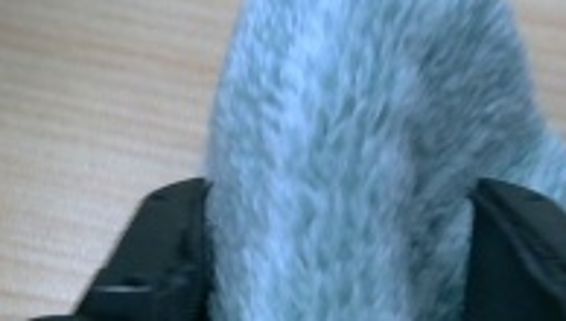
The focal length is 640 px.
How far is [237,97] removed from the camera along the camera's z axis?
0.091 meters

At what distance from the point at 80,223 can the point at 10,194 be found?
0.020 m

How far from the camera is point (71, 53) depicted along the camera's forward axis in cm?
17.7

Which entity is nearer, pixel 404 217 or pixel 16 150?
pixel 404 217

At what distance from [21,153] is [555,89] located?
142 millimetres

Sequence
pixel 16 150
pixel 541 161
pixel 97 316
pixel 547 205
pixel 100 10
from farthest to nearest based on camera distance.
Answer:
pixel 100 10 > pixel 16 150 > pixel 541 161 > pixel 547 205 > pixel 97 316

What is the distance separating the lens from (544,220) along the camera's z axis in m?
0.086

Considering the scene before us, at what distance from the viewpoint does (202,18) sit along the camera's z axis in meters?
0.184

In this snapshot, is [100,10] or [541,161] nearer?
[541,161]

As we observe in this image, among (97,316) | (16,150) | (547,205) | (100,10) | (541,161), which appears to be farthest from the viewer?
(100,10)

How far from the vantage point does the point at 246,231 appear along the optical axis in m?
0.084

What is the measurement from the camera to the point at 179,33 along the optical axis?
18.1 cm

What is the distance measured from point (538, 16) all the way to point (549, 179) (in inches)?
3.30

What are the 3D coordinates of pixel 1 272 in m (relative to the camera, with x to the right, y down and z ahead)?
(-0.066, 0.026, 0.147)

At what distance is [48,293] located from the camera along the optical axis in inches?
5.69

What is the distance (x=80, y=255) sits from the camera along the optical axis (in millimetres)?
149

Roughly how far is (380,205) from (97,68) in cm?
11.6

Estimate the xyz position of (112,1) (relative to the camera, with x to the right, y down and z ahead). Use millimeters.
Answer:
(-50, -46, 187)

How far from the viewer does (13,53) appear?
0.581ft

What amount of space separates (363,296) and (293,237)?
0.037 ft

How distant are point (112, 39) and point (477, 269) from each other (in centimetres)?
12.6

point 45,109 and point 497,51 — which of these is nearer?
point 497,51

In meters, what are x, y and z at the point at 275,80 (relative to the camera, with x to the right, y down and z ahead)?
(-0.001, -0.011, 0.088)
